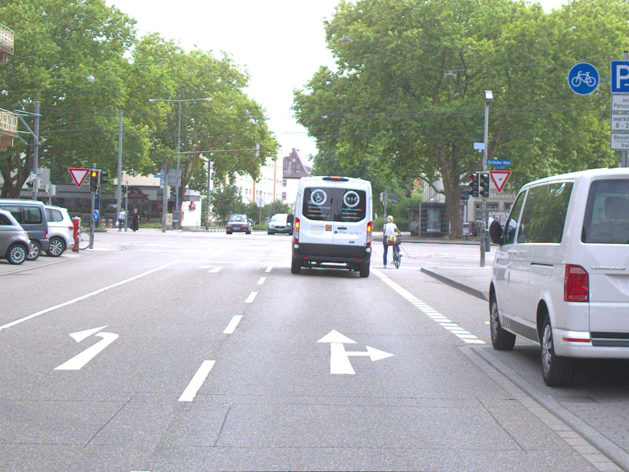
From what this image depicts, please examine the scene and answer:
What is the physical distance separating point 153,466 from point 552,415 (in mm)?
3565

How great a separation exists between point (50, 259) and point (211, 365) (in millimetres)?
27968

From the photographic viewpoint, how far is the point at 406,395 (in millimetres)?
11657

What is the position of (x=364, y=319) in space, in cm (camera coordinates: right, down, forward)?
(74, 124, 1999)

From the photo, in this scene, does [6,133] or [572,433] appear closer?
[572,433]

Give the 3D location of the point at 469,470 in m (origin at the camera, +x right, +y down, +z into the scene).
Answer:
(0.95, 1.42, 8.22)

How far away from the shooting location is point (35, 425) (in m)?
9.75

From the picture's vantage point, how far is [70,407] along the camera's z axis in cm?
1064

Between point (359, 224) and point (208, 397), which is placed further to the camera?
point (359, 224)

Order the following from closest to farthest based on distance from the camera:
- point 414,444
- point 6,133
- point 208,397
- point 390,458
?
point 390,458, point 414,444, point 208,397, point 6,133

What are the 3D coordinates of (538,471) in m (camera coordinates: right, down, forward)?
(1.37, 1.42, 8.20)

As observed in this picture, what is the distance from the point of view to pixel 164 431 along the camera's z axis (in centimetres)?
953

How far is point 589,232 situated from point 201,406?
3551mm

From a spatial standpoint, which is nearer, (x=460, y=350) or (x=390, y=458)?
(x=390, y=458)

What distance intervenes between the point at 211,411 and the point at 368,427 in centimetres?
138

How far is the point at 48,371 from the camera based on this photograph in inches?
507

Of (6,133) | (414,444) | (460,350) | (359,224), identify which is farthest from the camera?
(6,133)

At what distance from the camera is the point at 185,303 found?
22618mm

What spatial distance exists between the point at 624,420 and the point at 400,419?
1728mm

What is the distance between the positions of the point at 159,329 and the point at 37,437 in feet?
27.3

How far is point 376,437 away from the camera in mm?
9313

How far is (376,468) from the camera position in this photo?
26.9ft

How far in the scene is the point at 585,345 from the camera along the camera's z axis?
444 inches
